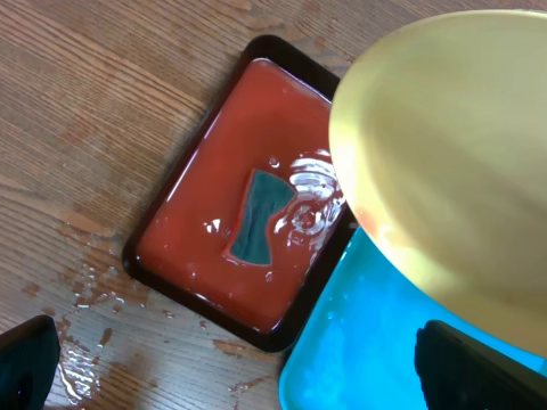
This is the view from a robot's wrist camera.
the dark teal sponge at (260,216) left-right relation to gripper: right
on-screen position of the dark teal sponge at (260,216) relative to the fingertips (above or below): above
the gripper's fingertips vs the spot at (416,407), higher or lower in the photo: higher
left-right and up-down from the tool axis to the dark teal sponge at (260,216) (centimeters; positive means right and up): 2, -11
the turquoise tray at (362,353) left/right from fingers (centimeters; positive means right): 14
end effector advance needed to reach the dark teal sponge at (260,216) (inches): 11
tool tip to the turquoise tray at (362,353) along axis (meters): 0.22
